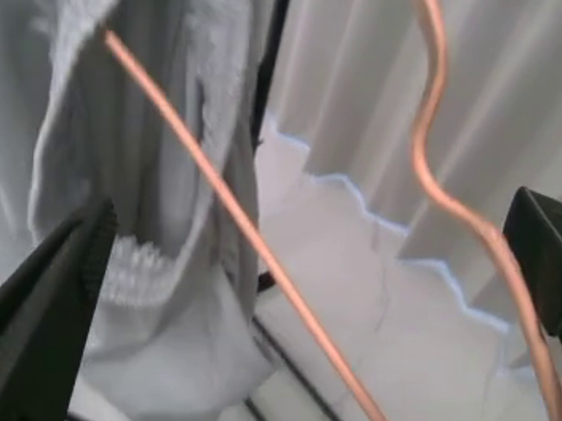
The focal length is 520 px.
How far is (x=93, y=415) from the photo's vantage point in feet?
3.590

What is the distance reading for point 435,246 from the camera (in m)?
1.458

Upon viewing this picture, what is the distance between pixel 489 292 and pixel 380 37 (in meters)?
0.725

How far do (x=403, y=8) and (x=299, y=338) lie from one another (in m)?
0.856

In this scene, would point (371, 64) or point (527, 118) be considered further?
point (371, 64)

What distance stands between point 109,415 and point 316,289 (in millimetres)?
610

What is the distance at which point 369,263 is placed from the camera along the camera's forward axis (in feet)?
4.912

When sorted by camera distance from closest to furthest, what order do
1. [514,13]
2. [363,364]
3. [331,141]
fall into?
[514,13] < [363,364] < [331,141]

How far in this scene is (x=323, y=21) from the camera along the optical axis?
4.828ft

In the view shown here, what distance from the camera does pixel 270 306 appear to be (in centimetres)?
135.1

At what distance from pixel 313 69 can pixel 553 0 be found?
0.731 m

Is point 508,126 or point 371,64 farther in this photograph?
point 371,64

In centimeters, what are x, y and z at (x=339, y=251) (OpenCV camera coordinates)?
(16.9, 11.9, 150.8)

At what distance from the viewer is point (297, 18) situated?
5.069 ft

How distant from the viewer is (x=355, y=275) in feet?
4.804

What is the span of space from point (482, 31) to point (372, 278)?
0.695 m

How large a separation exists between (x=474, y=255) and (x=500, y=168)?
0.265 metres

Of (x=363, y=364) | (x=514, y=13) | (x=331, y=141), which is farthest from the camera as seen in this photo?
(x=331, y=141)

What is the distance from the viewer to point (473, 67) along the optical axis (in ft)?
3.881

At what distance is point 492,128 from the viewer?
1.181 meters

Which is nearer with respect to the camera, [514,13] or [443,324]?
[514,13]

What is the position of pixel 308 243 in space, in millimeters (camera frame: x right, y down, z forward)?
(81, 95, 1507)

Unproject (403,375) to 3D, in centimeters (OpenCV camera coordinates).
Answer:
(30.7, 41.7, 129.1)
